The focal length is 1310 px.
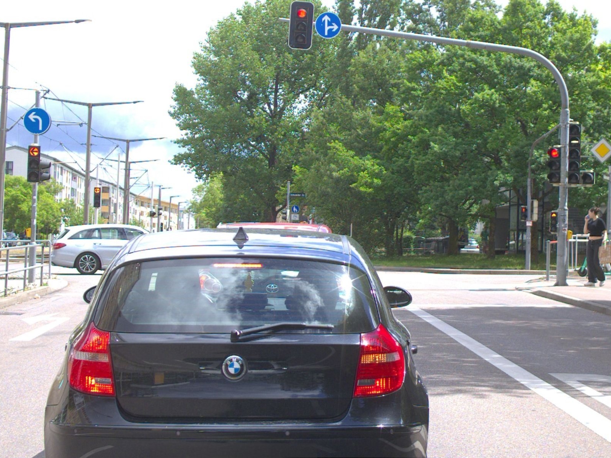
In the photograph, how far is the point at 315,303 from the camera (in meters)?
6.69

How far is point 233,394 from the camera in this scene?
17.4 ft

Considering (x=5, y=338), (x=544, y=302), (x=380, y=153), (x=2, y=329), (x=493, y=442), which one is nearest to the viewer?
(x=493, y=442)

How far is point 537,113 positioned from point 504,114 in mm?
9549

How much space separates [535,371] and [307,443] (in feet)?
27.4

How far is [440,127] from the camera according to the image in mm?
64404

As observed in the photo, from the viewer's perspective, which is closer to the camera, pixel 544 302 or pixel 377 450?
pixel 377 450

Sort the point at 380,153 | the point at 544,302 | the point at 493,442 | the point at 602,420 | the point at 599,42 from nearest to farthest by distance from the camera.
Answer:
the point at 493,442 → the point at 602,420 → the point at 544,302 → the point at 599,42 → the point at 380,153

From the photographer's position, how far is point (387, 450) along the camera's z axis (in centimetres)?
528

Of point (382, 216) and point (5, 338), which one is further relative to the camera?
point (382, 216)

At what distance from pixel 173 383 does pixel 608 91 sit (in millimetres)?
53558

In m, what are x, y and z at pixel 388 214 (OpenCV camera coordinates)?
(4.48, -0.79, 70.56)

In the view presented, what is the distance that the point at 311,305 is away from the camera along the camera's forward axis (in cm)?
682

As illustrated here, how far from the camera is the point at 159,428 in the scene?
5.26m

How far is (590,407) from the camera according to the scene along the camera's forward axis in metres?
10.7

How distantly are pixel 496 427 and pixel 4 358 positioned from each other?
20.2 ft

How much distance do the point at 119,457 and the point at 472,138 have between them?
5317 cm

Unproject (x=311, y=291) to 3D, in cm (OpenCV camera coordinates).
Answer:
(3, 32, 676)

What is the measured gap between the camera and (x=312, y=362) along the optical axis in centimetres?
536

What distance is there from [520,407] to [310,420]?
5.53 metres

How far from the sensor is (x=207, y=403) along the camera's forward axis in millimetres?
5253

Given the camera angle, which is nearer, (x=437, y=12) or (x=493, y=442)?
(x=493, y=442)

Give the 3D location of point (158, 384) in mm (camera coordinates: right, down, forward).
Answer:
(-606, 636, 5390)
